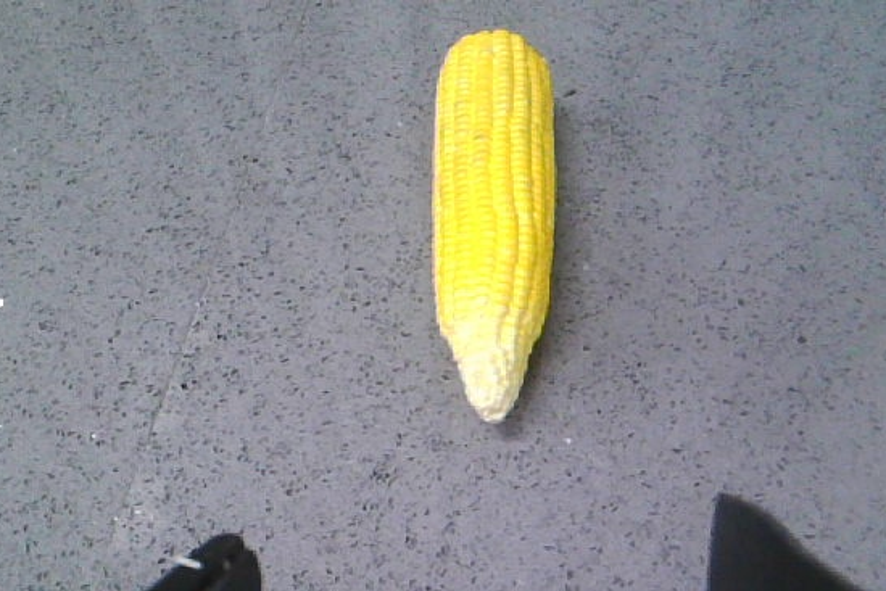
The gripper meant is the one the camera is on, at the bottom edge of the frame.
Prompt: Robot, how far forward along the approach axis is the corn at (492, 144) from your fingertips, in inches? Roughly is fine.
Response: 9 inches

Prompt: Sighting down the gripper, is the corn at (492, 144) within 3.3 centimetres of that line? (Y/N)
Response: N

